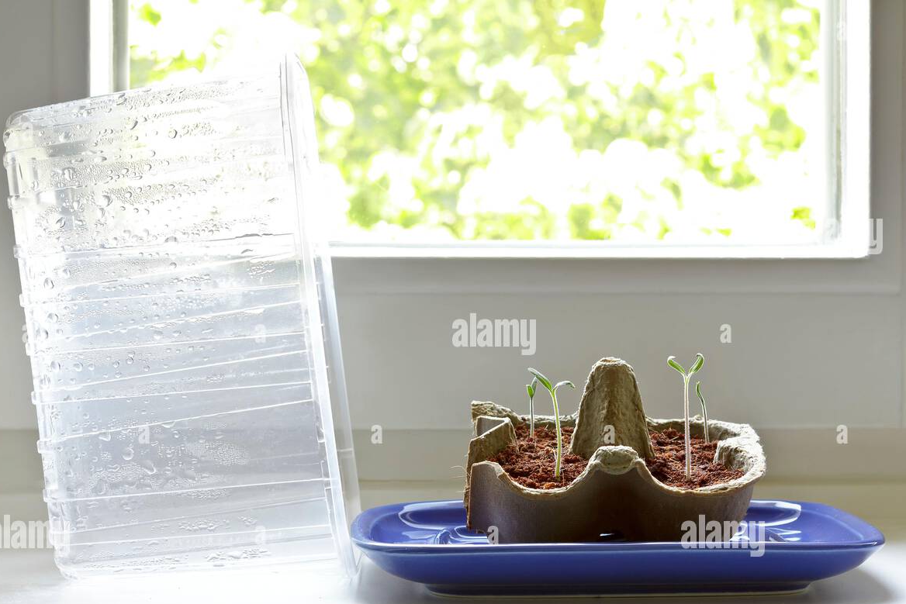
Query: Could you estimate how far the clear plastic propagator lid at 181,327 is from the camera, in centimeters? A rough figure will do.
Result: The clear plastic propagator lid at 181,327 sits about 48cm away.
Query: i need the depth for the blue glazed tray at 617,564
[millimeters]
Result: 457mm from the camera.
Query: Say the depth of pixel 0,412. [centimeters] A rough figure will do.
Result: 60cm, roughly.
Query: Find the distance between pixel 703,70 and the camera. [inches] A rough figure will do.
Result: 26in from the camera.
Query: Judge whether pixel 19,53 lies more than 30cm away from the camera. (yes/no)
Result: Yes.
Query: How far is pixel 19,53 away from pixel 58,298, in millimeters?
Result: Estimated: 170mm.
